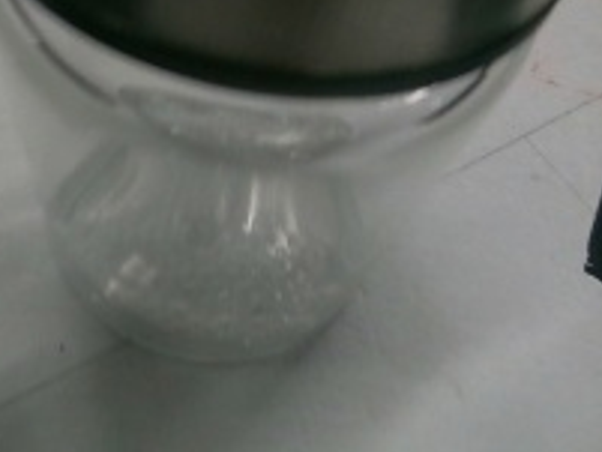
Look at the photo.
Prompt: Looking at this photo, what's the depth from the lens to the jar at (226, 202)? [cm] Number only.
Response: 15.4

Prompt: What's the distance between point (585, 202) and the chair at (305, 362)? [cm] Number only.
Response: Chair not found

